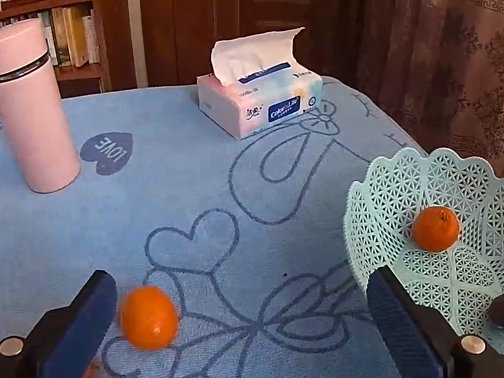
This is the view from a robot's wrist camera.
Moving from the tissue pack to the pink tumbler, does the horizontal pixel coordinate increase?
no

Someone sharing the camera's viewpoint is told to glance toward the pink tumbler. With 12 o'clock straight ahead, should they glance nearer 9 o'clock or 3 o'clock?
9 o'clock

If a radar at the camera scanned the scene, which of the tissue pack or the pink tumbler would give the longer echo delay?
the tissue pack

